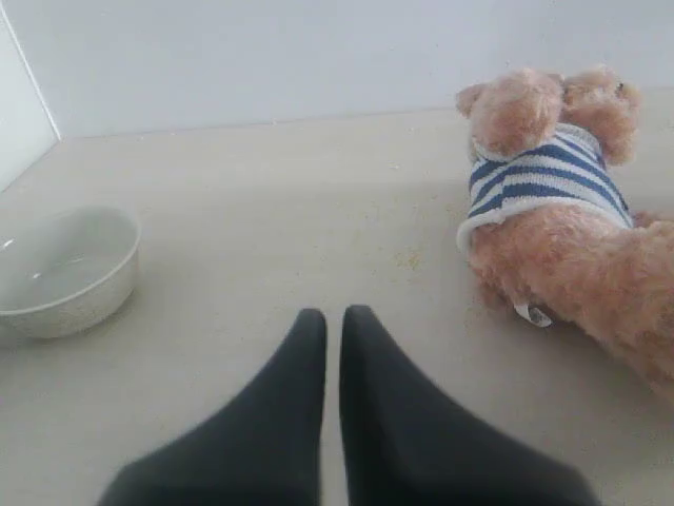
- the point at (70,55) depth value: 0.635 meters
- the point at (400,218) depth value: 0.464 meters
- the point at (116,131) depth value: 0.699 meters
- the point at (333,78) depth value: 0.643 meters
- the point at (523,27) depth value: 0.598 meters
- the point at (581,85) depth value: 0.373 meters
